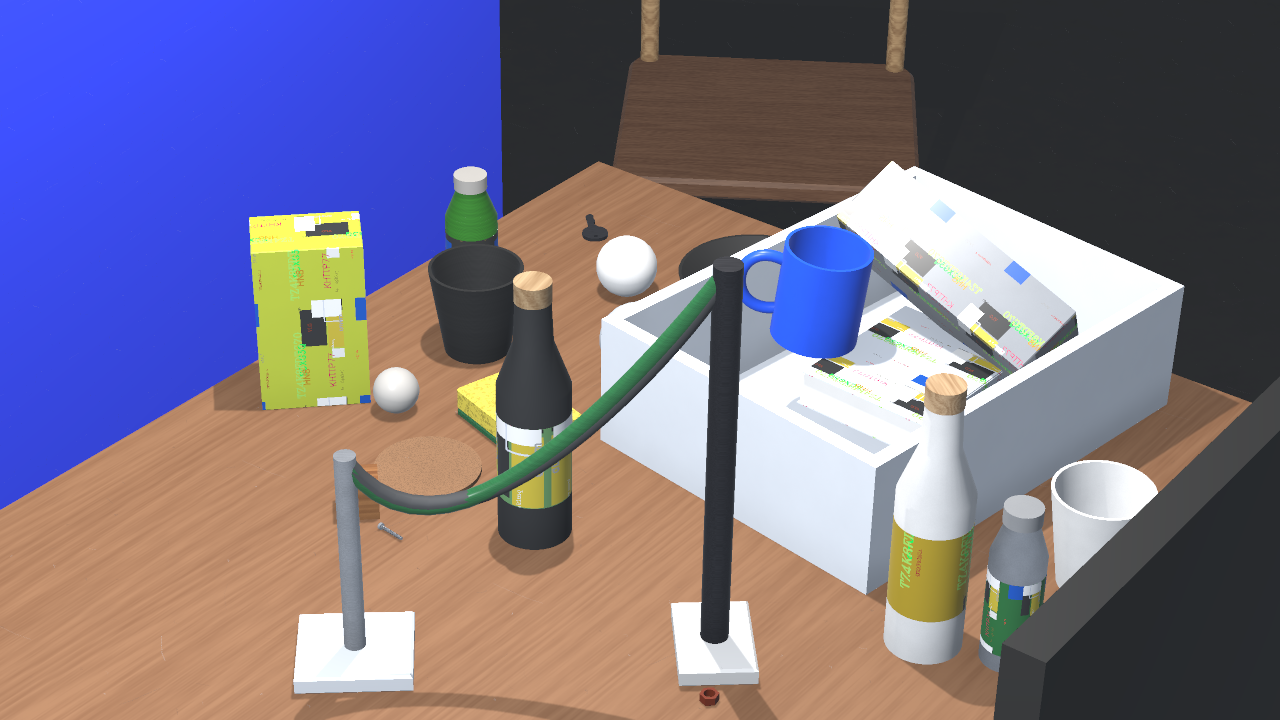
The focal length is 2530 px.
The bottle near [533, 420] or the key: which one is nearer the camera?
bottle
Verify: width of the box near [310, 309] > 0.19 ft?
yes
How far is the ball near [396, 390] from me, looking through this camera in feet? A rough figure will do. Leave out the unit.
7
